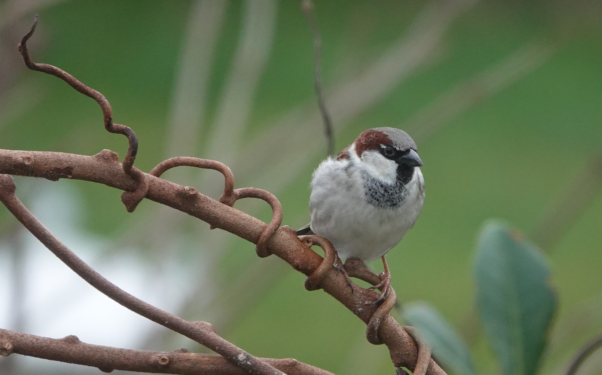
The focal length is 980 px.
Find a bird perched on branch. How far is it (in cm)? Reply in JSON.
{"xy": [367, 198], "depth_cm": 49.9}
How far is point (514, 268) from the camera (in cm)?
40.1
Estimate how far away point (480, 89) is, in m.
0.581
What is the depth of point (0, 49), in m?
0.558
